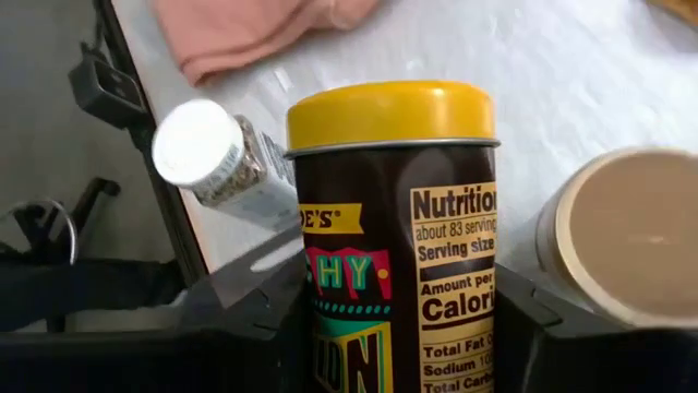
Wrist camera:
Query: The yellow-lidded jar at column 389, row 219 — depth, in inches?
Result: 2.5 in
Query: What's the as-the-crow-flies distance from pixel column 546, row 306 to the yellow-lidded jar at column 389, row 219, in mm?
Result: 35 mm
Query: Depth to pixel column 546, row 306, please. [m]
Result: 0.066 m
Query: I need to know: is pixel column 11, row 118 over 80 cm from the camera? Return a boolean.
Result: True
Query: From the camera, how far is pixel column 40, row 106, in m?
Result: 1.670 m
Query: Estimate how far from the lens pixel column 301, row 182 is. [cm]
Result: 7.3 cm
